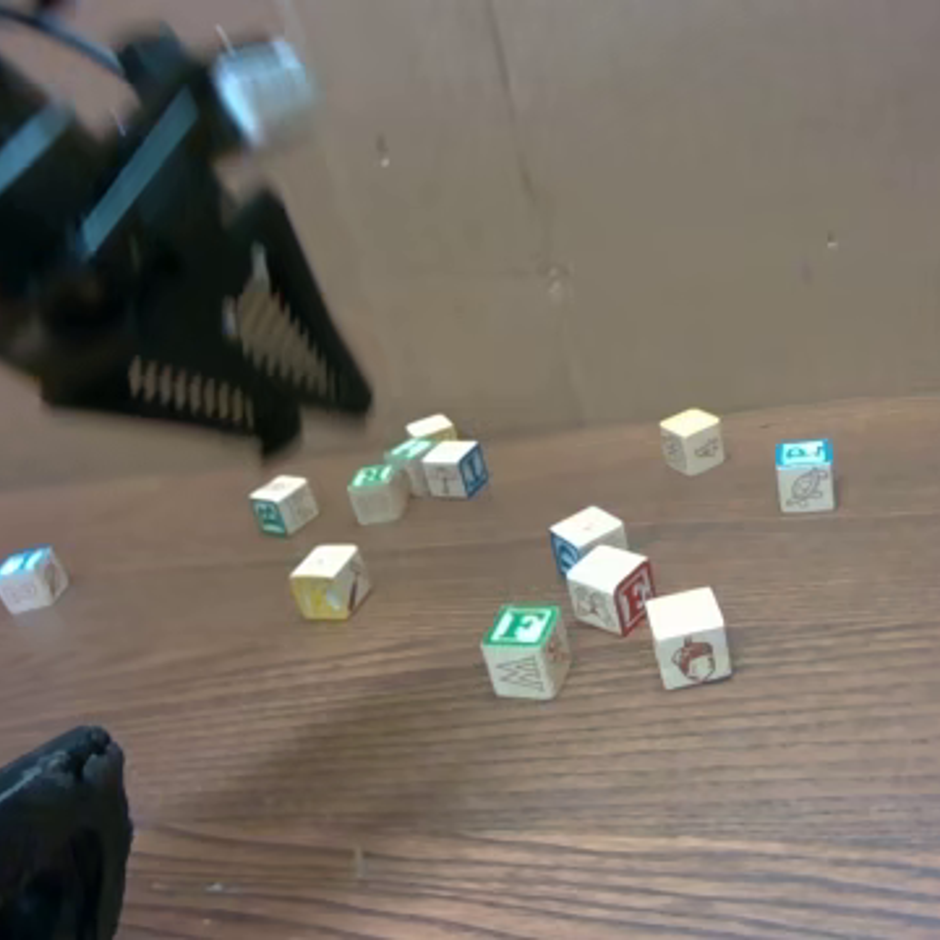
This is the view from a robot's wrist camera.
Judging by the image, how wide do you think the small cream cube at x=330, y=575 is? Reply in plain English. The small cream cube at x=330, y=575: about 4.0 centimetres.
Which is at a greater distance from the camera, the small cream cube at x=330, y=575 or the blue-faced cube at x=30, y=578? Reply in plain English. That would be the blue-faced cube.
